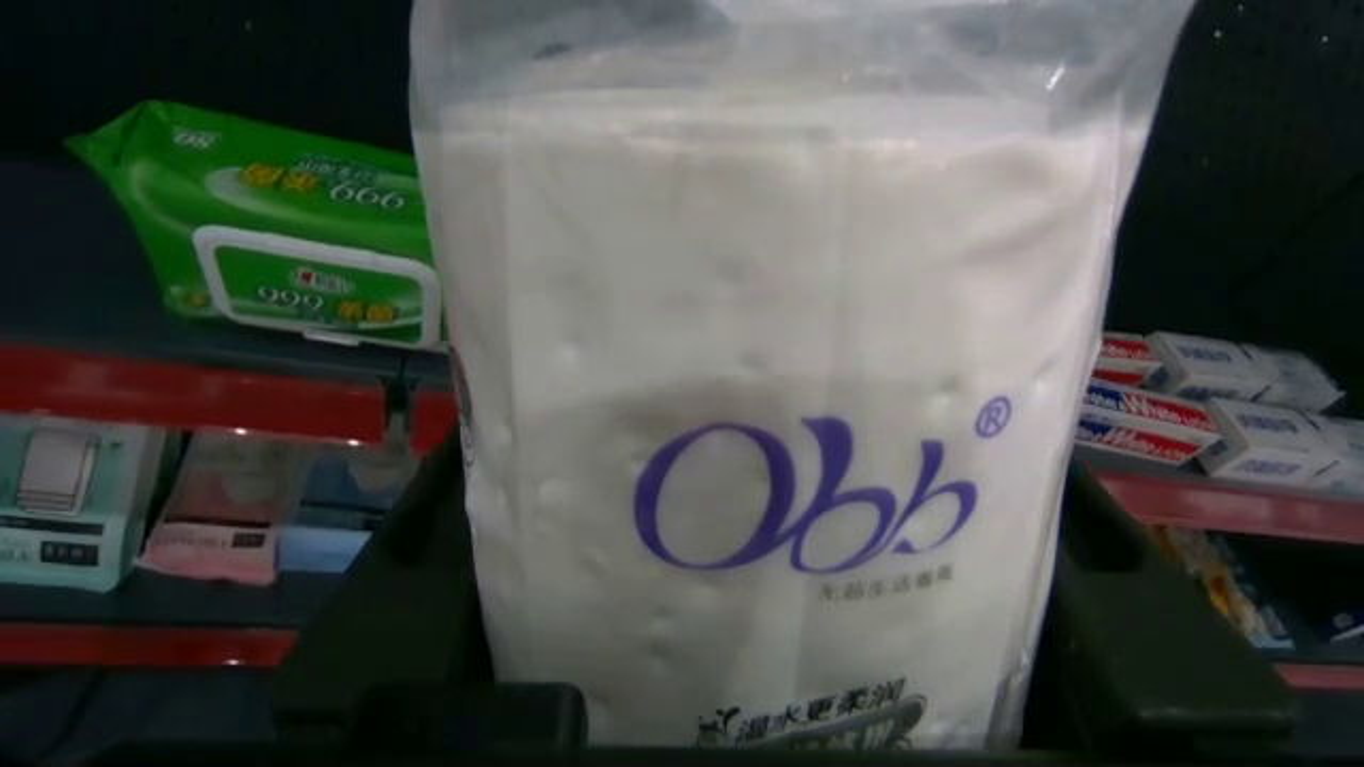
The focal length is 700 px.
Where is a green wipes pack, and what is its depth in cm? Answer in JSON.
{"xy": [278, 211], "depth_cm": 33.2}
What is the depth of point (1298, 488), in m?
0.612
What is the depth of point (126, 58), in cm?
50.4
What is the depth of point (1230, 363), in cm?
63.6
